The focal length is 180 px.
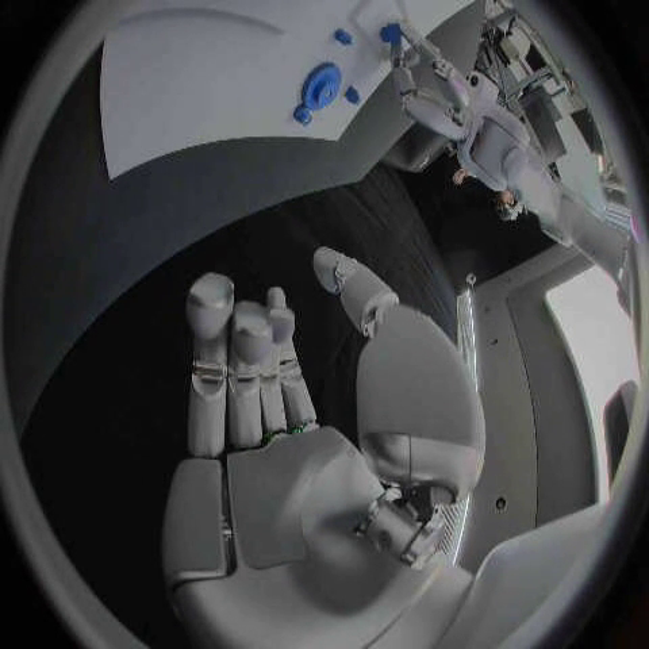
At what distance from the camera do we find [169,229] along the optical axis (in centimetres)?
18.2

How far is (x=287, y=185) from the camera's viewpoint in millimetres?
353

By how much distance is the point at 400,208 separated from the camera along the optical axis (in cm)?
200.5

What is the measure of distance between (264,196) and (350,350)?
0.694 meters

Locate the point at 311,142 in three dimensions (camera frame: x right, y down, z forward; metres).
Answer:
(-0.015, -0.264, 0.270)

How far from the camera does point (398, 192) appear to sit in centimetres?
207.7

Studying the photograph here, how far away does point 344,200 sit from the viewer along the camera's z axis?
3.934ft

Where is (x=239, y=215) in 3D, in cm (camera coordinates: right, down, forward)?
(-15.3, -16.6, 30.8)

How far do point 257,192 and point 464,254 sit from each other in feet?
12.495

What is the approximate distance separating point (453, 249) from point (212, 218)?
3777mm

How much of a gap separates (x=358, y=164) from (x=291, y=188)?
34.0 cm

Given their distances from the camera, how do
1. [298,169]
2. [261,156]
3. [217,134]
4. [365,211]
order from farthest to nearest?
[365,211], [298,169], [261,156], [217,134]

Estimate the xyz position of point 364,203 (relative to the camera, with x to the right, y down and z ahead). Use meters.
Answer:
(0.381, -0.818, 1.401)

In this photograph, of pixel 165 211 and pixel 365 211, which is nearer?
pixel 165 211

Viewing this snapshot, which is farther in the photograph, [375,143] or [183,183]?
[375,143]

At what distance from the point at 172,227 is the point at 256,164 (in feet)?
0.463

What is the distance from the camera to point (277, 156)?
0.802 ft

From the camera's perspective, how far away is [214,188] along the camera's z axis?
20.0 centimetres

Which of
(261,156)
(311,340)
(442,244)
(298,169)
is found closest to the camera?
(261,156)

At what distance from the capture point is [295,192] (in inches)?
16.11

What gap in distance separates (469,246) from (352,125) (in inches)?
142.54

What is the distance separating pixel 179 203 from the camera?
16.7cm

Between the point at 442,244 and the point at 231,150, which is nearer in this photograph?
the point at 231,150
